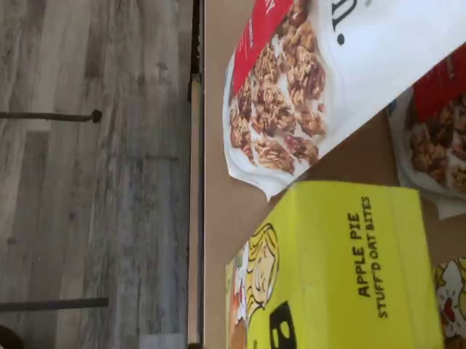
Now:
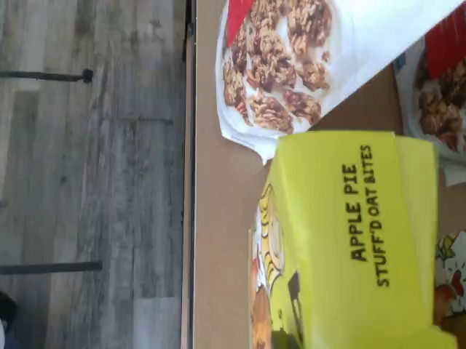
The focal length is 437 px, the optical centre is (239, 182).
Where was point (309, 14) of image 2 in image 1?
[306, 72]
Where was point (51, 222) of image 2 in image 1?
[59, 259]
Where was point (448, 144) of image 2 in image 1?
[438, 180]
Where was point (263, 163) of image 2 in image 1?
[268, 200]
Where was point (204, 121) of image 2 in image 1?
[212, 162]
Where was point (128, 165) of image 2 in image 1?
[135, 201]
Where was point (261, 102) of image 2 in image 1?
[264, 145]
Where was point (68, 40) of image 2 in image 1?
[78, 83]
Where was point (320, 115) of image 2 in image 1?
[317, 157]
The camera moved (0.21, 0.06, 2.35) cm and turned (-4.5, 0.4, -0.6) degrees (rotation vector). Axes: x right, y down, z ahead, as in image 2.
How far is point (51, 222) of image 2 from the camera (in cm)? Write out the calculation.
Match in image 1: (59, 259)
Lens distortion: small
With the camera's turn undone = (59, 259) rotated by (4.5, -0.4, 0.6) degrees = (57, 222)
Disparity in x = 57 - 51 = 6 px, too small to triangulate
Estimated depth ≈ 97.1 cm
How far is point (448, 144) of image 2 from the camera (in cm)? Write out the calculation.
Match in image 1: (438, 180)
Lens distortion: small
With the camera's turn undone = (438, 180) rotated by (4.5, -0.4, 0.6) degrees = (435, 148)
Disparity in x = 435 - 448 = -13 px
Pixels from centre = 435 - 239 = 196 px
Depth = (focal length * move right - pixels from centre * move ahead) / disparity = (437 * 0.21 - 196 * 2.35) / (-13) = (91.77 - 460.6) / (-13) = -368.83 / (-13) = 28.4 cm
